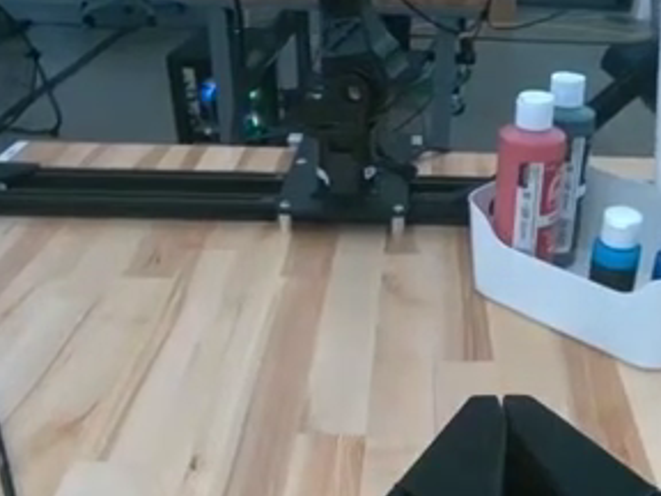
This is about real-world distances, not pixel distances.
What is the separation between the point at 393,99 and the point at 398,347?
242mm

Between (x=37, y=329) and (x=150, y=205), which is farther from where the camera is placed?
(x=150, y=205)

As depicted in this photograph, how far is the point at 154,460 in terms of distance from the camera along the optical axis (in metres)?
0.466

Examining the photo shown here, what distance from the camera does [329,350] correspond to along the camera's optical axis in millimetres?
555

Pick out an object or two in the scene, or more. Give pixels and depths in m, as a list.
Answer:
- darker bottle (572, 136): 0.562 m
- red bottle (526, 173): 0.537 m

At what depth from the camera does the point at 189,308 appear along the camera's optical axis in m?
0.616

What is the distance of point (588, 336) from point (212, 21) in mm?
1703

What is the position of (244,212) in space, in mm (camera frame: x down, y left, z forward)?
(-33, 80, 748)

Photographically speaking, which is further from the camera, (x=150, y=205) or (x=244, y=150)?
(x=244, y=150)

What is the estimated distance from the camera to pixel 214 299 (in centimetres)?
62.5

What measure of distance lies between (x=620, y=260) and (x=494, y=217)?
0.359 feet

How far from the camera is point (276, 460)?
45.8 centimetres

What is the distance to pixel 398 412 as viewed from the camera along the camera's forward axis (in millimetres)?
490

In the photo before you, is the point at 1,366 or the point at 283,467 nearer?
the point at 283,467

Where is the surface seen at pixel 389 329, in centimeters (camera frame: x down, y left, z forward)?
(6.4, -4.7, 57.5)

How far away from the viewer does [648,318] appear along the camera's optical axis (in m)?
0.488

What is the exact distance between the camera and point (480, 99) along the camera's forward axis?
342.2 centimetres

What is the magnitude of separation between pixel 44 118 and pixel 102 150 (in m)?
2.844
